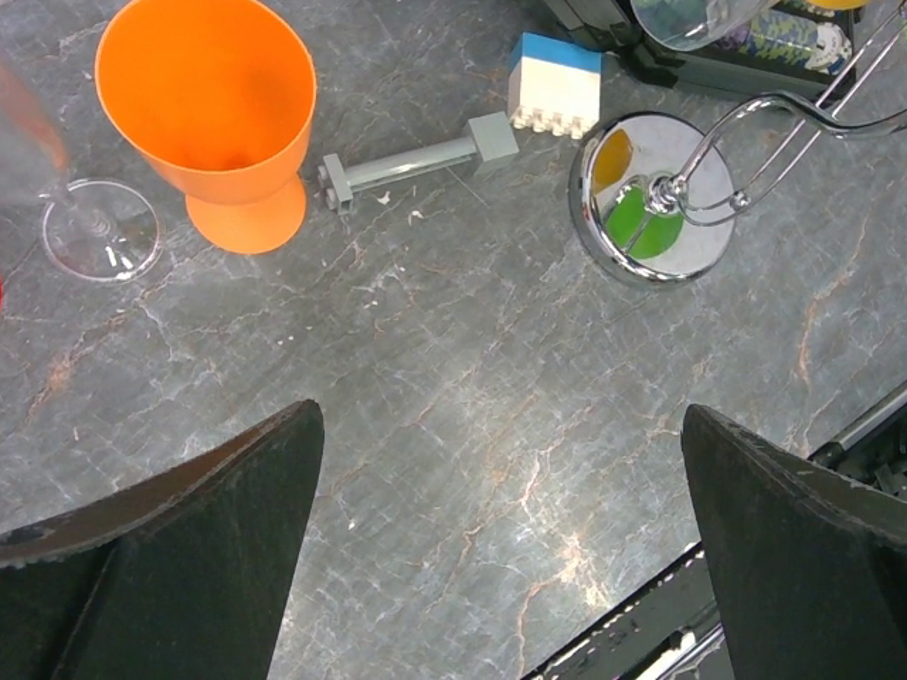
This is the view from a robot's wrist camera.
Q: If you rotated the image a full 360 degrees, which side of the blue-white block near (554,78) would the orange cup be on, left or right?
(A) right
(B) left
A: B
Q: If the arm drove the camera straight at either of the orange cup or the blue-white block near (554,78) at the same speed, which would leave more time to stop before impact?
(A) the orange cup
(B) the blue-white block
A: B
Q: Tap the orange cup on its left side, camera view. Does the orange cup end up closer or farther, relative to the blue-white block near (554,78)?
(A) farther
(B) closer
A: B
